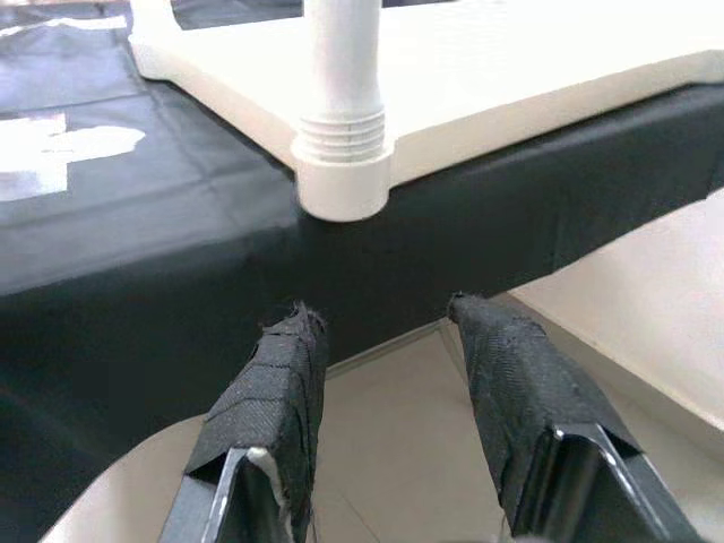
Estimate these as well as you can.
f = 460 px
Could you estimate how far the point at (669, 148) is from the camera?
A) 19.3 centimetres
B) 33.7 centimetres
B)
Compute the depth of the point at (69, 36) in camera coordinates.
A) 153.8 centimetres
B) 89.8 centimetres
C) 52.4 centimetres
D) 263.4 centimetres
C)
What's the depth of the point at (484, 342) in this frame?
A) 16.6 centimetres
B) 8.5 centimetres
B)
